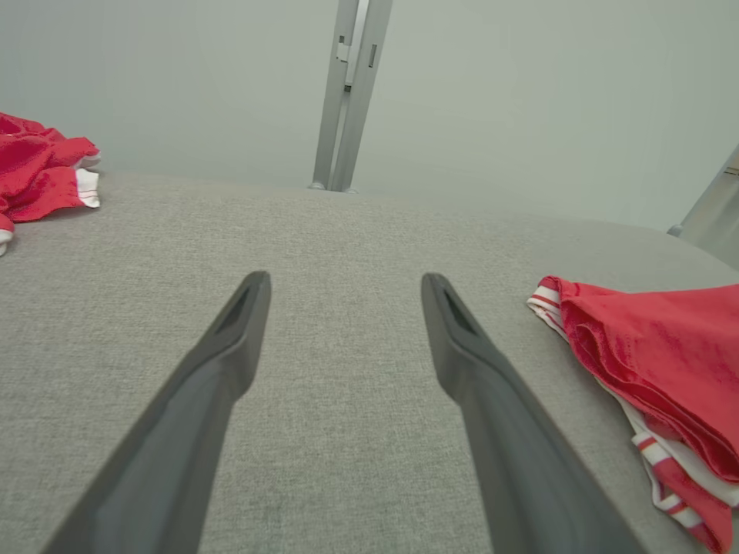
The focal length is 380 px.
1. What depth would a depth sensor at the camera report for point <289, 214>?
Point <289, 214> lies at roughly 35.6 centimetres from the camera.
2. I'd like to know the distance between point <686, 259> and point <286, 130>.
The Euclidean distance from point <686, 259> to point <286, 130> measures 63.5 centimetres.
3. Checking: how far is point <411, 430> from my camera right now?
The distance from the camera to point <411, 430> is 20.5 centimetres.
